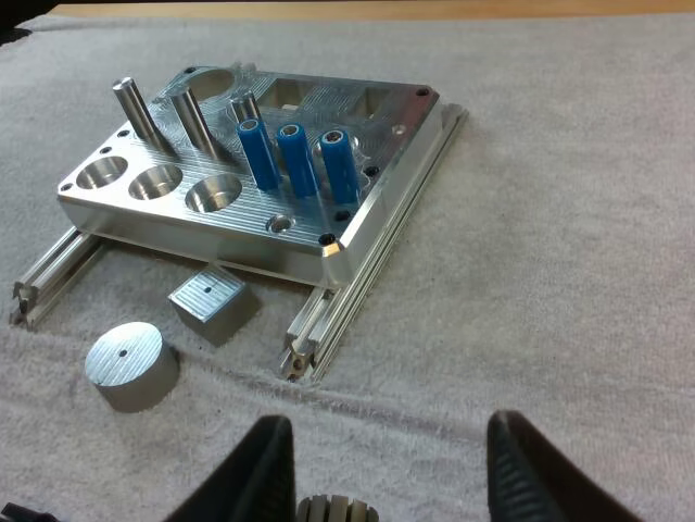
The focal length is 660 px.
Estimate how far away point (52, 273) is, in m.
0.489
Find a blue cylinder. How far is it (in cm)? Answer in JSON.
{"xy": [293, 144], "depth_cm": 41.3}
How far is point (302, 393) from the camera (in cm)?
39.6
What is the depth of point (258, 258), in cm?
43.5
